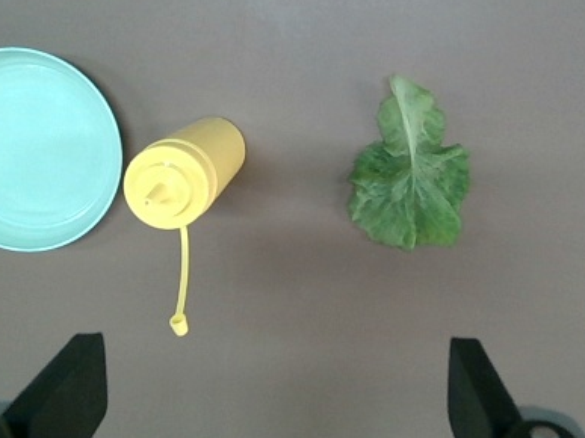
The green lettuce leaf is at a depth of 556 millimetres.
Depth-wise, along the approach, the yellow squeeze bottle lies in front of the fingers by 243 millimetres.
